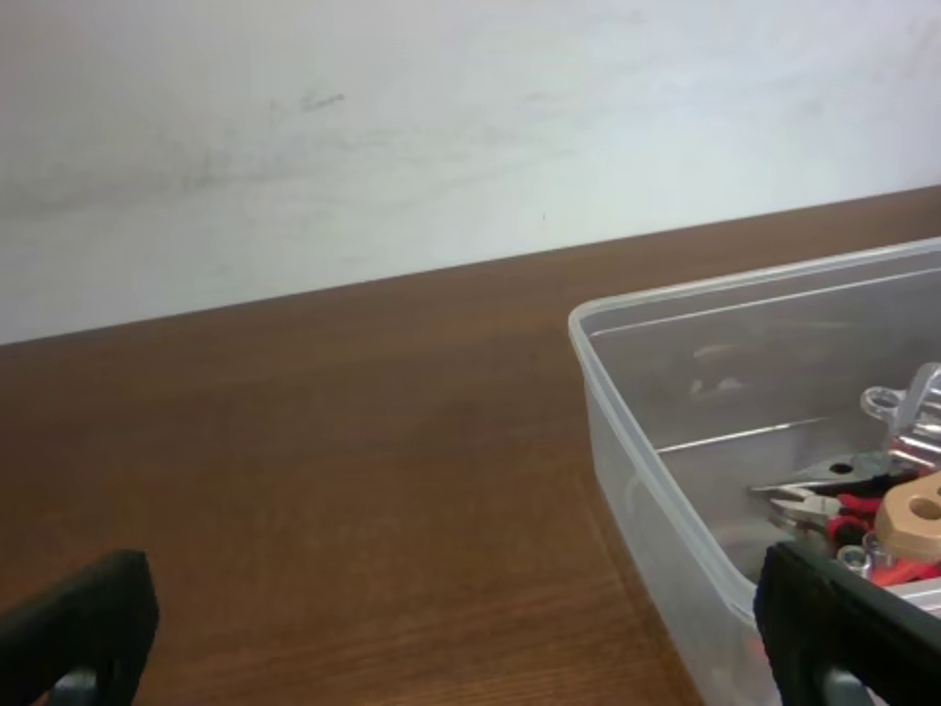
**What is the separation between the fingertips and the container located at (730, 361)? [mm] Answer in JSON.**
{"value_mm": 283}

